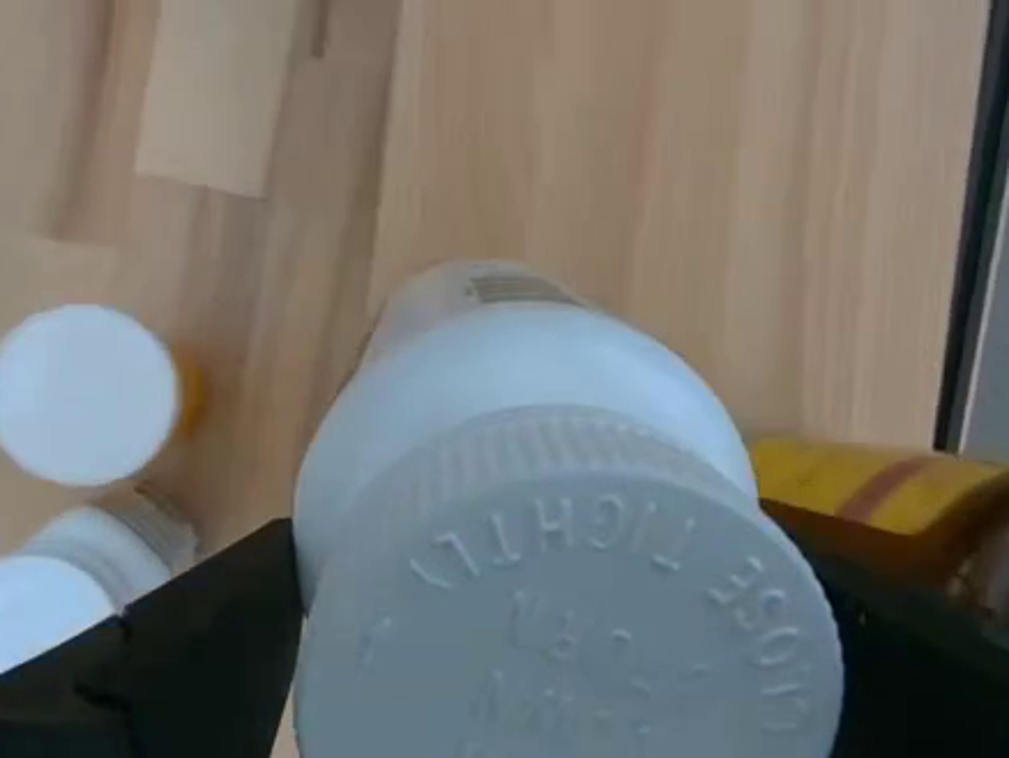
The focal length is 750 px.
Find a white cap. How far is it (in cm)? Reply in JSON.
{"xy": [79, 372], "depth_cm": 18.4}
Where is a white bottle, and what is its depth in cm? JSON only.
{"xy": [570, 671], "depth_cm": 6.5}
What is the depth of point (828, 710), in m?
0.069
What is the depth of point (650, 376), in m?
0.086
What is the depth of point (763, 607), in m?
0.065
